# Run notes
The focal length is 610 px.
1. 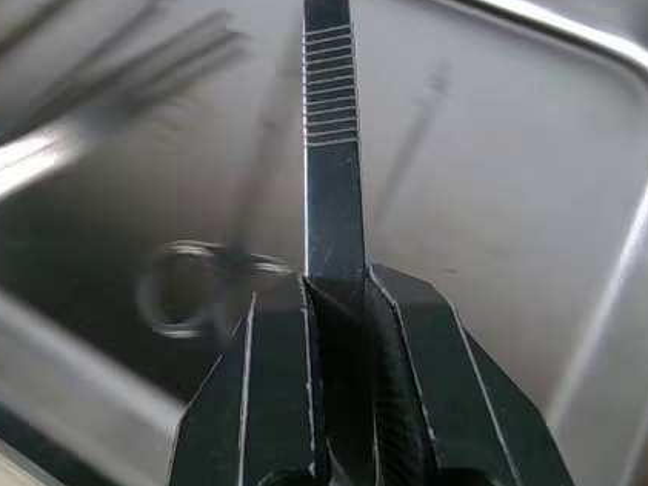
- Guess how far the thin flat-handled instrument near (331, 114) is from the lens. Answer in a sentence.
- It's roughly 10.7 cm from the lens.
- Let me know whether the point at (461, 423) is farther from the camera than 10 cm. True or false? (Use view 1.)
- false
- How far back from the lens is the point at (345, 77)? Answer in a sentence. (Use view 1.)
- It's roughly 11.0 cm from the lens.
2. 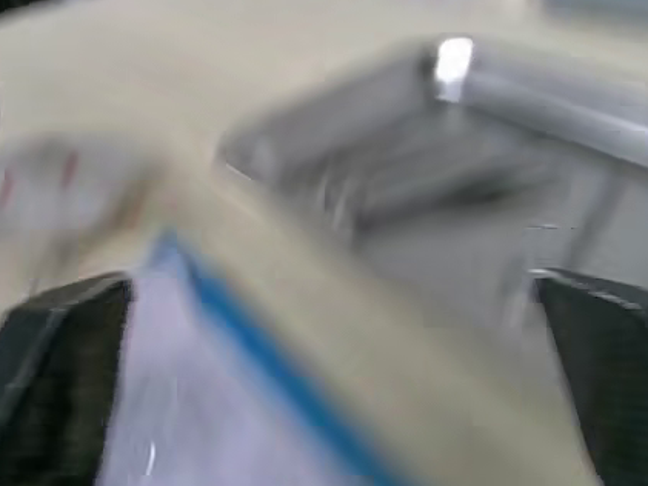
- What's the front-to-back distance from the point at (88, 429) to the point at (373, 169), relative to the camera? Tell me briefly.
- Around 27.3 cm deeper.
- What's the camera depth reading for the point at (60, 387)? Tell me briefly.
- Roughly 6.6 cm from the viewpoint.
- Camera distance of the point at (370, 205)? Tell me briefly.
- Around 31.8 cm.
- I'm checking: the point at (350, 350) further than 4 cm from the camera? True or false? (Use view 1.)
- true
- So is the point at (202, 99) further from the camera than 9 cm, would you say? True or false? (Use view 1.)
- true
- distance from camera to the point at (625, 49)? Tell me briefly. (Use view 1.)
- Somewhere near 20.5 cm.
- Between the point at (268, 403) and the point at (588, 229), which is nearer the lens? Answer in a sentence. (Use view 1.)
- The point at (268, 403) is closer to the camera.
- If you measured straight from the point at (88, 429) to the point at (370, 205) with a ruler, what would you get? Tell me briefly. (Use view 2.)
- Looks like 25.3 cm.
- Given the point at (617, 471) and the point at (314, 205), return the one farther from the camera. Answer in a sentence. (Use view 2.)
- I think the point at (314, 205).
